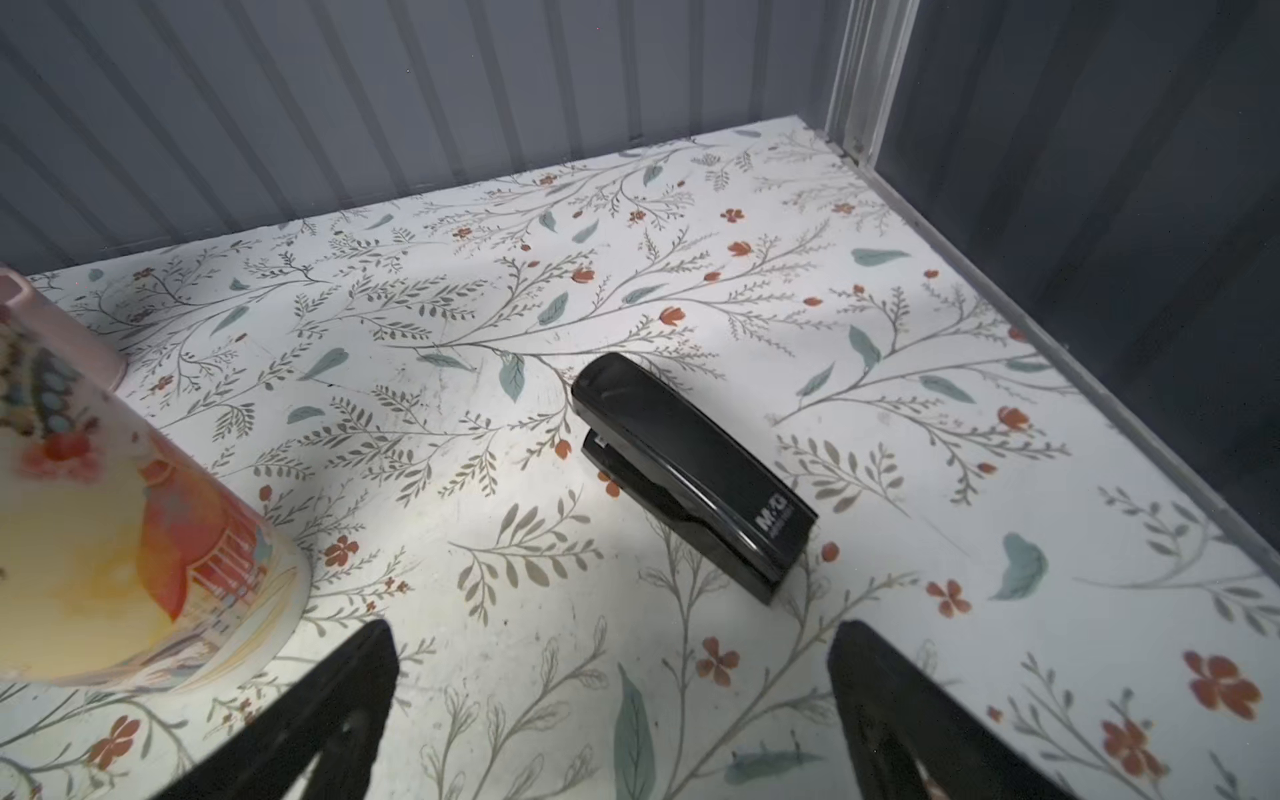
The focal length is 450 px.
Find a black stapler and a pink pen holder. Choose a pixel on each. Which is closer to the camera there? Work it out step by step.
Black stapler: pixel (655, 443), depth ≈ 16.3 cm
Pink pen holder: pixel (104, 365), depth ≈ 29.9 cm
Comparison: 16.3 < 29.9
Closer to the camera: black stapler
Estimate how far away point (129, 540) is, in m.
0.127
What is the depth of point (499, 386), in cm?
25.8
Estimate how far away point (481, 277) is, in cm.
33.1
